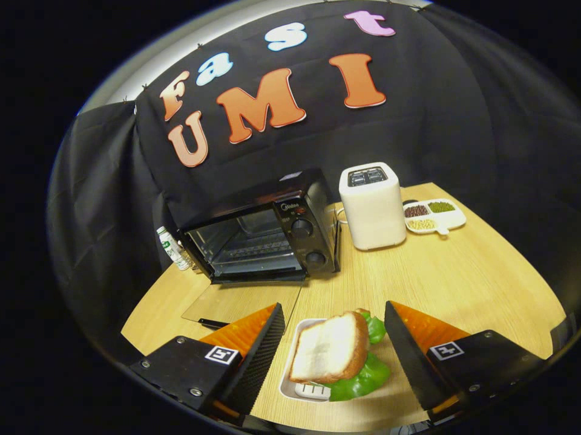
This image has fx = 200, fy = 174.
Using depth, how far is the white divided dish near (x=436, y=216) from pixel (x=314, y=257) (inches)? Leave out the unit.
12.0

What is the distance between the black toaster oven near (x=264, y=232) and the white slot toaster near (x=371, y=206), measured point to point (inches)? Leave out the unit.
12.7

In terms of distance to the camera, which is greater: pixel (x=299, y=162) or the small white bottle near (x=172, y=248)?
pixel (x=299, y=162)

I wonder if the white divided dish near (x=436, y=216) is further away from the camera than pixel (x=166, y=240). Return a boolean.
False

How far apart are the small white bottle near (x=172, y=248) and pixel (x=411, y=229) in real space, point to point (inches)? Leave out the unit.
29.2

distance from camera to the white slot toaster near (x=371, y=206) (inches)? Leave out the unit.
13.5

